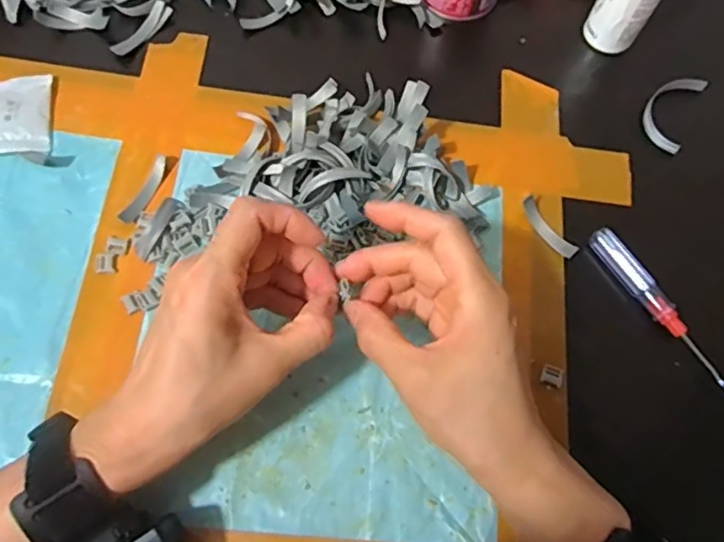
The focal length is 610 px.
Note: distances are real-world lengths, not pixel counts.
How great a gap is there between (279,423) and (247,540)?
6.4 centimetres

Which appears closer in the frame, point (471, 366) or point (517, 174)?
point (471, 366)

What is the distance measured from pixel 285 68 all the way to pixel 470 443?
0.320 m

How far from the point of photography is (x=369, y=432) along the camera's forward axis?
35.4 cm

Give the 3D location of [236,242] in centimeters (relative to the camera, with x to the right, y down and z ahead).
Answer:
(-5.8, -1.3, 27.9)

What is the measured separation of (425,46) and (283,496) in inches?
14.51

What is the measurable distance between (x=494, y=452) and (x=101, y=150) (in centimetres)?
32.1

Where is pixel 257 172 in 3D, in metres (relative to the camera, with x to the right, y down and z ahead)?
(-0.069, -0.065, 0.399)

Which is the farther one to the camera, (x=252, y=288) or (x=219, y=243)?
(x=252, y=288)

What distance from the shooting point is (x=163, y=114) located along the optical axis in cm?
42.4

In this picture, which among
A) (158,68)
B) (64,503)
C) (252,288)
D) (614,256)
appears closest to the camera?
(64,503)

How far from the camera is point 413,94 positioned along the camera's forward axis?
431 millimetres

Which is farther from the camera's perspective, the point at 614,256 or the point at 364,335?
the point at 614,256

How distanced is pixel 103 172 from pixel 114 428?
19.7cm

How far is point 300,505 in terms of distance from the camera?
338mm

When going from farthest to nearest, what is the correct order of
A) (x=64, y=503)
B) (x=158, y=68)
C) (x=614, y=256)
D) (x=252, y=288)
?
(x=158, y=68), (x=614, y=256), (x=252, y=288), (x=64, y=503)

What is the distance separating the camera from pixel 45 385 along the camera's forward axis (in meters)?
0.353

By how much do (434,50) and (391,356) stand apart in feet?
1.045

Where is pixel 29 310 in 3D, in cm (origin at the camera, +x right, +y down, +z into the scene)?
(-20.4, 2.4, 37.1)

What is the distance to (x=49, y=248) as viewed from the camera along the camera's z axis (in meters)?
0.386

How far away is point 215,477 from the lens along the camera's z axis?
0.341m

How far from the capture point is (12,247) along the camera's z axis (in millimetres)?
385

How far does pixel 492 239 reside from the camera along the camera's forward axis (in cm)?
40.0
